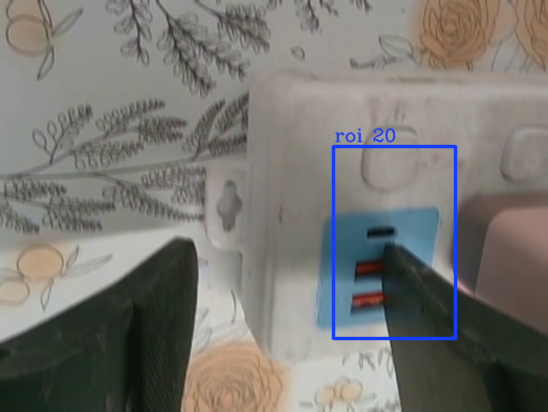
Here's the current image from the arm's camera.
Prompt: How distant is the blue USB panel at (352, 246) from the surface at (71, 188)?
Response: About 7.6 cm.

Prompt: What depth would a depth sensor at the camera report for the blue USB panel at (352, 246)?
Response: About 14.4 cm.

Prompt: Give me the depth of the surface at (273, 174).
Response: About 13.1 cm.

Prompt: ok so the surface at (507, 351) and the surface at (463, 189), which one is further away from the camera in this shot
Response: The surface at (463, 189).

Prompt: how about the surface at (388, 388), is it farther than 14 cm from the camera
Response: Yes.

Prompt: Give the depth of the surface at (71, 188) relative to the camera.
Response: About 14.8 cm.

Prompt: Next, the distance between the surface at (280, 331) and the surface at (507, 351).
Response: About 7.9 cm.

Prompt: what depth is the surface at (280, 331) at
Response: About 14.7 cm.

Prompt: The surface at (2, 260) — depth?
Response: About 14.9 cm.

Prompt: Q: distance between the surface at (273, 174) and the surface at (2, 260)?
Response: About 7.8 cm.

